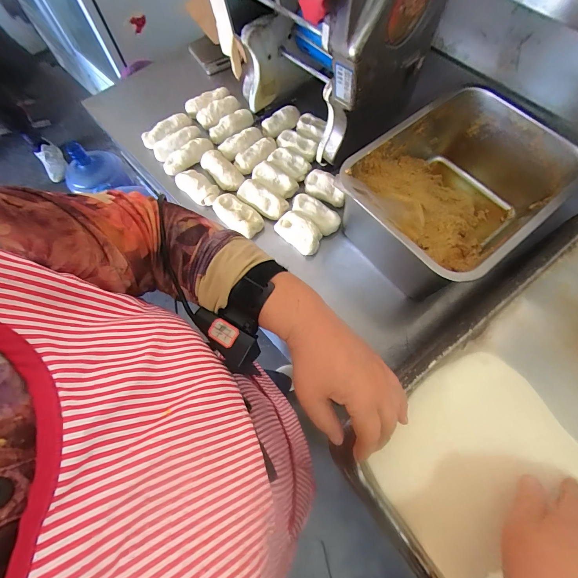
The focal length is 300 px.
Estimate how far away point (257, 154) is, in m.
0.64
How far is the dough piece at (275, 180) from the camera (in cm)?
62.8
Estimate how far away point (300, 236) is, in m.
0.57
